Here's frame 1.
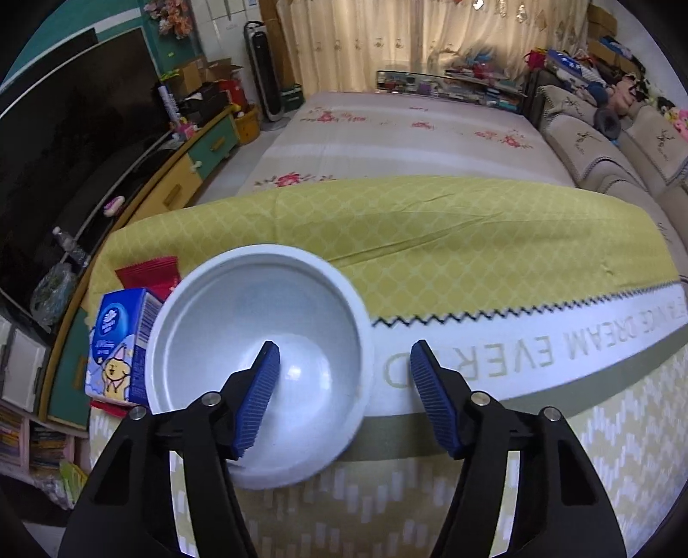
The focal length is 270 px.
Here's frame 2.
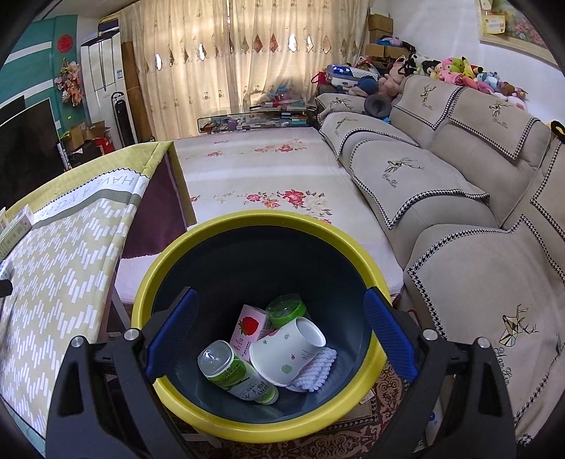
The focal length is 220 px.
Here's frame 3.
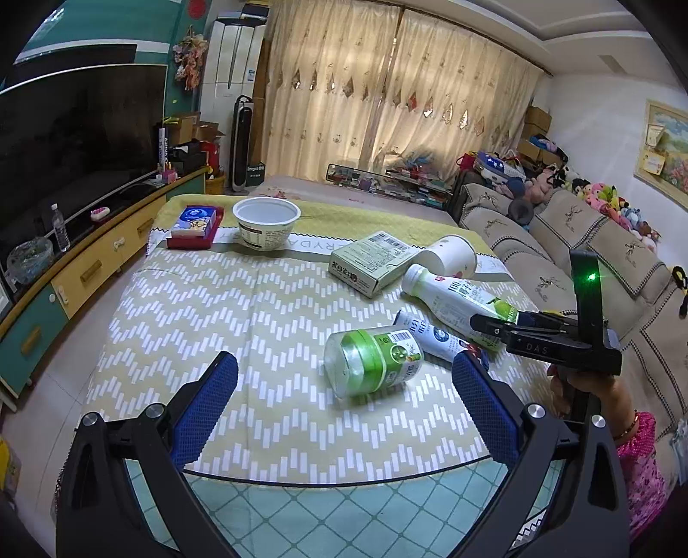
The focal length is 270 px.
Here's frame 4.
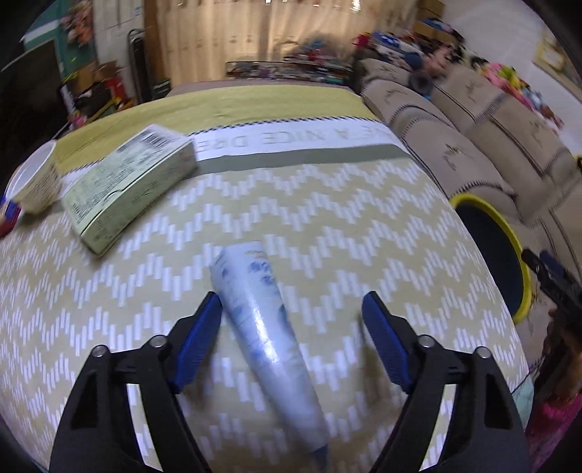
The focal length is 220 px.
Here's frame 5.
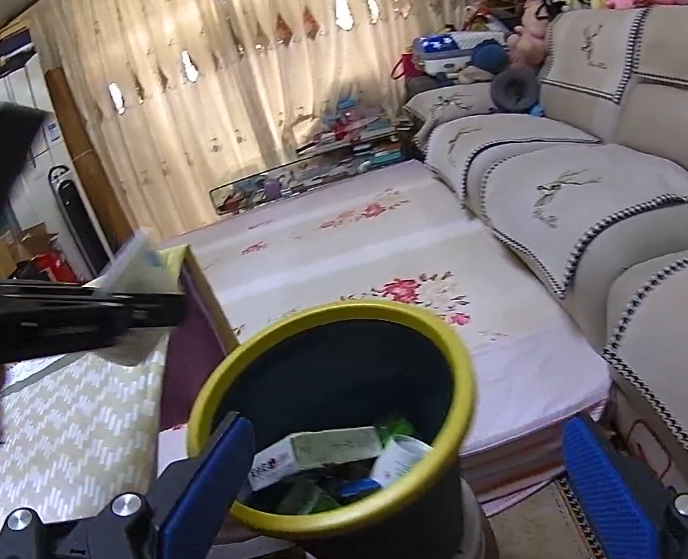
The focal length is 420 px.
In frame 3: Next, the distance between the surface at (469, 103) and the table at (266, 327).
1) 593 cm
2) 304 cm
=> 2
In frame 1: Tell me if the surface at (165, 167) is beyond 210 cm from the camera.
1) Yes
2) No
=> 2
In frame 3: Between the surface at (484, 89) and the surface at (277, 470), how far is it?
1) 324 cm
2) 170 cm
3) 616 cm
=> 1
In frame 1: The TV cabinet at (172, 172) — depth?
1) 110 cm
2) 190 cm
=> 1
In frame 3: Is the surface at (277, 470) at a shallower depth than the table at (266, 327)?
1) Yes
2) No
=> 1
